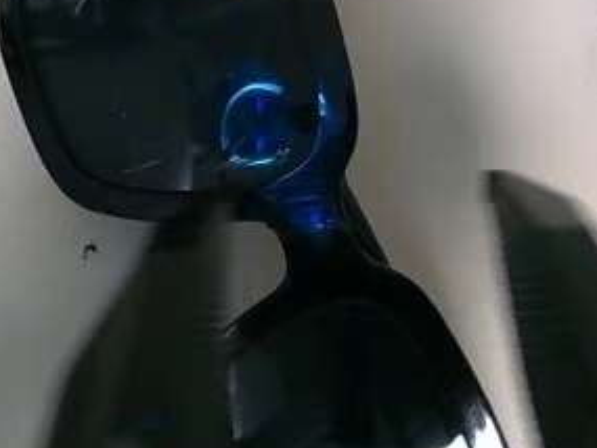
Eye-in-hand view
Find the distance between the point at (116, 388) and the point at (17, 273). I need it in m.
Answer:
Somewhere around 0.066 metres.
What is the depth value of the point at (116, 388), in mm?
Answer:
85 millimetres from the camera.
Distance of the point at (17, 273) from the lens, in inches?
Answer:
5.7 inches from the camera.
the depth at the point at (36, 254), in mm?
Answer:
Roughly 144 millimetres.
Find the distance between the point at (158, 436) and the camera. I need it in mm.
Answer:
Roughly 81 millimetres.
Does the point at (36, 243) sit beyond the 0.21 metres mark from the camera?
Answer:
no
